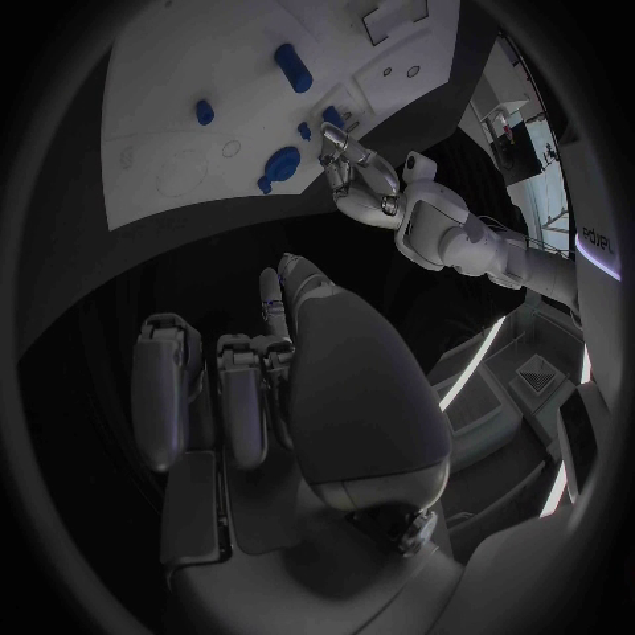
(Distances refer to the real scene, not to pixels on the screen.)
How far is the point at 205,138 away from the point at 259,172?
4.92 inches

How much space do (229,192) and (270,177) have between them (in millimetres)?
69

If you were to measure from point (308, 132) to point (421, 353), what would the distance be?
3.969 ft

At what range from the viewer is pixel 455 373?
73.79 inches

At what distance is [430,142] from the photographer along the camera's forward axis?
428 mm

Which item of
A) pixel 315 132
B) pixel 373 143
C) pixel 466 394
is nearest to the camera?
pixel 315 132

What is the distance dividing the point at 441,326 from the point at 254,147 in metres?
1.317

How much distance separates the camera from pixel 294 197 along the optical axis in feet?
1.405

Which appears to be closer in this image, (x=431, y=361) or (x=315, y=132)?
(x=315, y=132)

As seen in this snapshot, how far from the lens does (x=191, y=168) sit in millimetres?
148

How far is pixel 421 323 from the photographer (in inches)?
40.67

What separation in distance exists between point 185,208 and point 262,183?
12.8cm

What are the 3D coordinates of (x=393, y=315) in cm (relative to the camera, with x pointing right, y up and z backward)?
(48.1, 0.6, -100.7)

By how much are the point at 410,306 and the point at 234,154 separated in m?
1.094

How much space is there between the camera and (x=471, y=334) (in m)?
1.104

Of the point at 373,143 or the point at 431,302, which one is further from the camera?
the point at 431,302

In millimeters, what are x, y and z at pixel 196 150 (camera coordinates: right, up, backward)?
(-124, 142, -132)

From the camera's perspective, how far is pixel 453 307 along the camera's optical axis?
1038 mm

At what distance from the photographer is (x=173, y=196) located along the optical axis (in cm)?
16.4

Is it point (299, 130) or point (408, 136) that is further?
point (408, 136)

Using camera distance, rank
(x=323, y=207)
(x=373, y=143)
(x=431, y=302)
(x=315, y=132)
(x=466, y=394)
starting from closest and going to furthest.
1. (x=315, y=132)
2. (x=373, y=143)
3. (x=323, y=207)
4. (x=431, y=302)
5. (x=466, y=394)

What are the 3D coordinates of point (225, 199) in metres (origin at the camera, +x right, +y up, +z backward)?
(-0.147, 0.158, -0.252)

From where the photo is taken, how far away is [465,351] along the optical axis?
6.460ft
